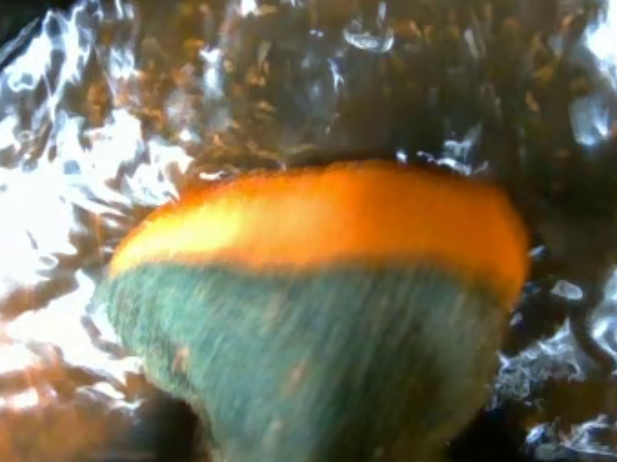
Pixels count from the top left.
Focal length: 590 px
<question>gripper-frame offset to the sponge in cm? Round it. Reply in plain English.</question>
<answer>Move the gripper 0 cm left, 3 cm up and 1 cm back.</answer>
